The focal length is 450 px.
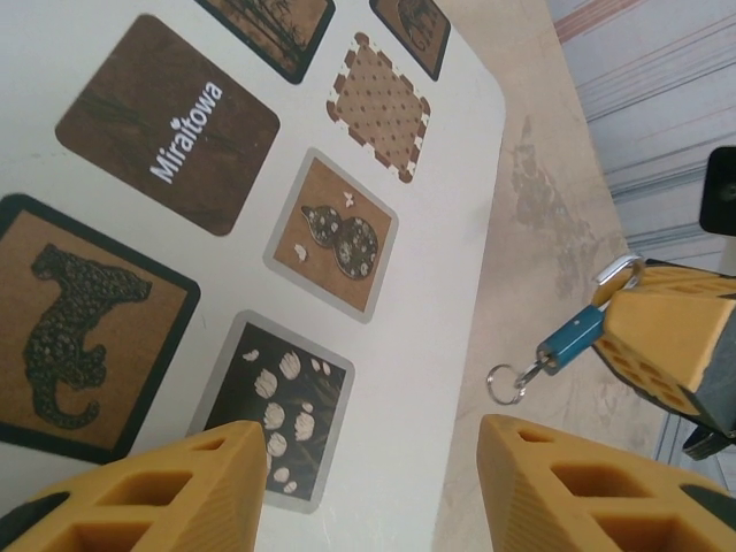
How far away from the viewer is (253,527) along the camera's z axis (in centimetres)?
8.6

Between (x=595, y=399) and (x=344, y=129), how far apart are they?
1.302ft

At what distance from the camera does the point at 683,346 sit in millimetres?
156

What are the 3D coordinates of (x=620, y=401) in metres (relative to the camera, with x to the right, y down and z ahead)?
(0.267, 0.134, 0.461)

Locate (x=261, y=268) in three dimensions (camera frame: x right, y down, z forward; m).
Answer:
(-0.025, -0.001, 0.109)

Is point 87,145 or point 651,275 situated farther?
point 651,275

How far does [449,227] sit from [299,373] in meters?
0.081

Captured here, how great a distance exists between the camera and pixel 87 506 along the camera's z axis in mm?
61

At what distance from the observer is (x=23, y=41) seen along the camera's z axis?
83 millimetres

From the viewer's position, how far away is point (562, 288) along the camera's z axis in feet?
1.354

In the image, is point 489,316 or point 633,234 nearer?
point 489,316

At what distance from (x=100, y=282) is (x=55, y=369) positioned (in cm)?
1.7

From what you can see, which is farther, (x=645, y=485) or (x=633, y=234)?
(x=633, y=234)

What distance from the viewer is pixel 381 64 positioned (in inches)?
5.98

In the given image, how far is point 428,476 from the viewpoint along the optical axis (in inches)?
5.37

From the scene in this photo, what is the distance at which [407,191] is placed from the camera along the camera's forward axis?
0.150 meters

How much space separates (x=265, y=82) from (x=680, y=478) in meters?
0.121

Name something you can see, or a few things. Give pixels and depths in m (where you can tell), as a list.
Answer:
- white box (460, 161): 0.175 m
- small key ring (506, 383)
- padlock (568, 336): 0.166 m
- desk (541, 219): 0.405 m
